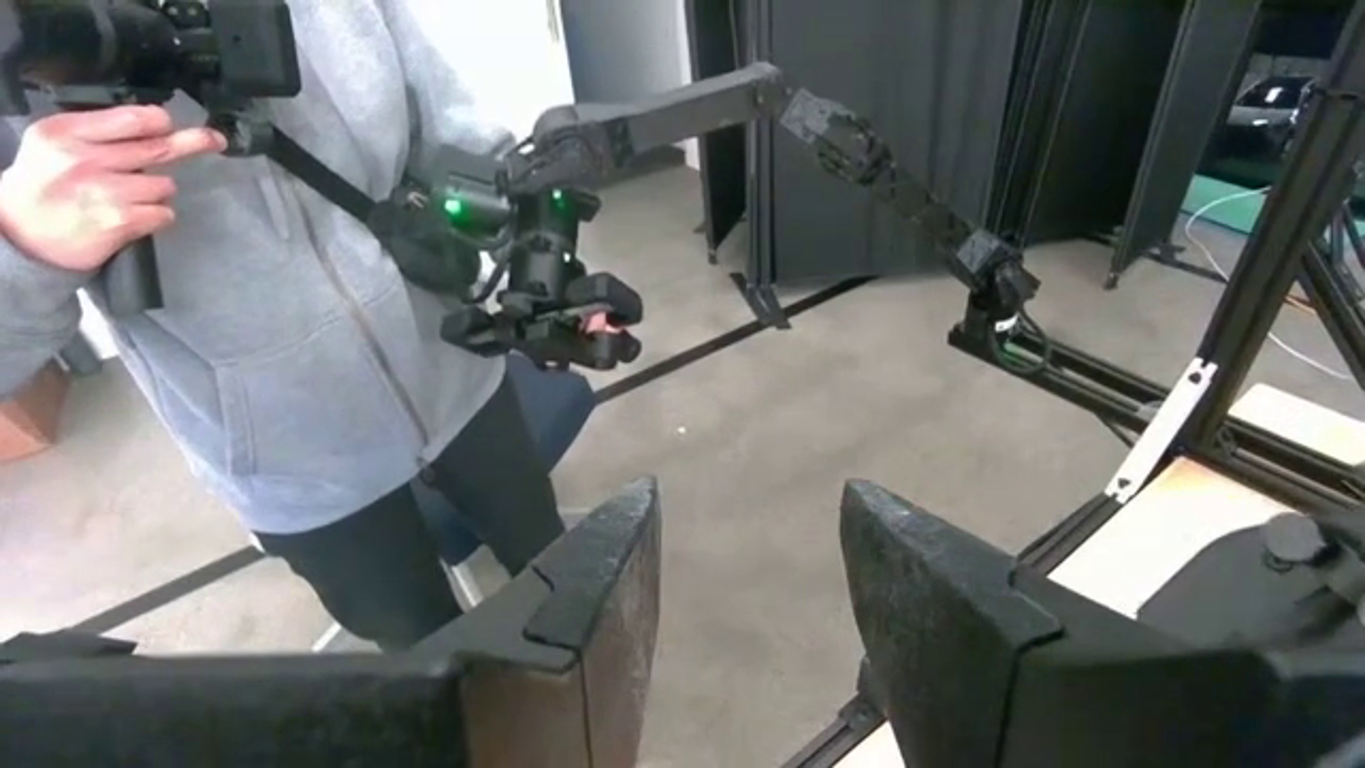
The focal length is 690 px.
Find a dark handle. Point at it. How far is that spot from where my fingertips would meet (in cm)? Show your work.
Where the fingertips would meet: at (762, 502), depth ≈ 10.9 cm
Dark handle: at (131, 274), depth ≈ 41.3 cm
Ahead = object depth - fingertip depth = 41.3 - 10.9 = 30.4 cm
Right of the fingertips ≈ -35.2 cm
Down from the fingertips ≈ -8.5 cm
Straight-line distance = √(ahead² + right² + down²) = √(30.4² + (-35.2)² + (-8.5)²) = 47.3 cm
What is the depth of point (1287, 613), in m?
0.177
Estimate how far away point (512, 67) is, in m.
3.135
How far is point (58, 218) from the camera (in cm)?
37.6
